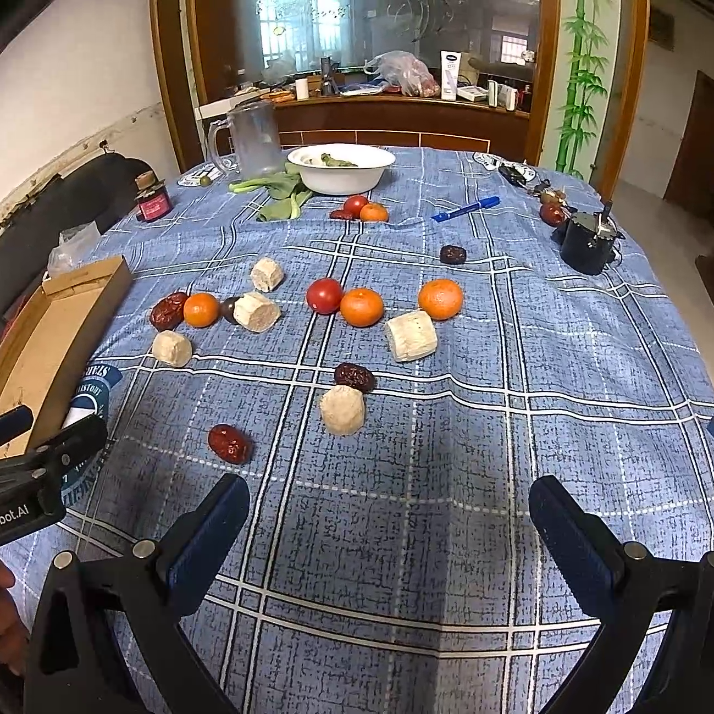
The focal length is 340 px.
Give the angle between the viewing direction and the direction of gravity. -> 40°
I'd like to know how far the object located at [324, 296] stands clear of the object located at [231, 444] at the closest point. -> 11.7 centimeters
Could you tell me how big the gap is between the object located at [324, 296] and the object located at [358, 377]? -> 6.4 centimeters
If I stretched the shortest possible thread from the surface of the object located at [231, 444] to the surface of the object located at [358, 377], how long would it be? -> 6.9 centimeters
